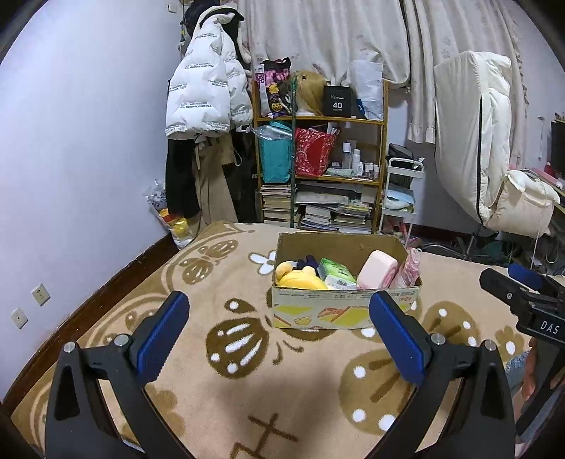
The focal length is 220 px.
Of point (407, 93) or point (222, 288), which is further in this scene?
point (407, 93)

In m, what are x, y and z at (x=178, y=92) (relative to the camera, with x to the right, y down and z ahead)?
(-0.440, -0.602, 0.738)

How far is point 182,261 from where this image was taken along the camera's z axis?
1.824 ft

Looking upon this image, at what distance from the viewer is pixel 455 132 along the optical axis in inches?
25.82

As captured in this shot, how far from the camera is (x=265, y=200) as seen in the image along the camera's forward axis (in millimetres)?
1256

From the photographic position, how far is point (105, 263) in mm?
912

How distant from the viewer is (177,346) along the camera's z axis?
31.6cm

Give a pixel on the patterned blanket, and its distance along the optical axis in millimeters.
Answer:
(219, 399), 242 millimeters

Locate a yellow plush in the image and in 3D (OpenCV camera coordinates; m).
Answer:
(300, 279), at (0.031, 0.072, 0.314)

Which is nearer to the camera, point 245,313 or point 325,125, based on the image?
point 245,313

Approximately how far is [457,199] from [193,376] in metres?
1.106

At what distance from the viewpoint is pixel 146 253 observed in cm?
118.5

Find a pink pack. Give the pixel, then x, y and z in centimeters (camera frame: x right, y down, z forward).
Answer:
(376, 270), at (17.9, 7.3, 36.9)

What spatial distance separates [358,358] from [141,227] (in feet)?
4.239

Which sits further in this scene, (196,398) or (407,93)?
(407,93)

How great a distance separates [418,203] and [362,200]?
471 millimetres

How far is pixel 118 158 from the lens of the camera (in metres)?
0.903

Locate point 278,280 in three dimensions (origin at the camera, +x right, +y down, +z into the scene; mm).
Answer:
(-1, 76, 328)

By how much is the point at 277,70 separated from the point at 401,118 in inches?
30.74

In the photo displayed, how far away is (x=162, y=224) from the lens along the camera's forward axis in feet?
4.192
